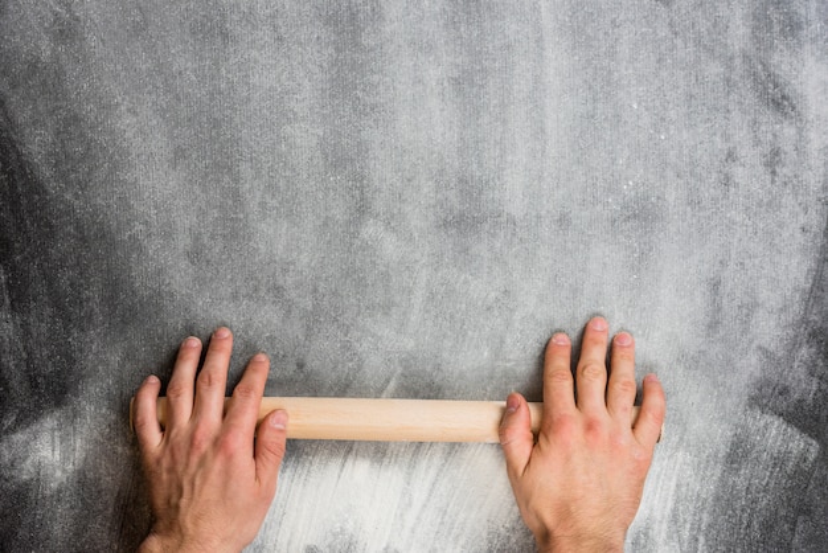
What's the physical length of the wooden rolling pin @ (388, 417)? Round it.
16 inches
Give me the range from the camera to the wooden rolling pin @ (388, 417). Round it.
33 inches
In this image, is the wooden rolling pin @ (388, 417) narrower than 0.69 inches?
no
